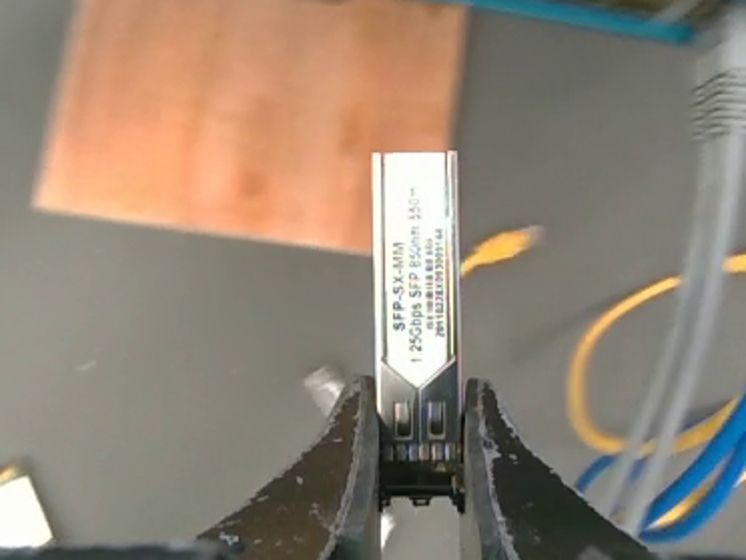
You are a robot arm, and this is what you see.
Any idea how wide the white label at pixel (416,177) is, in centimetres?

1.0

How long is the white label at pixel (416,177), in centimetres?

3.6

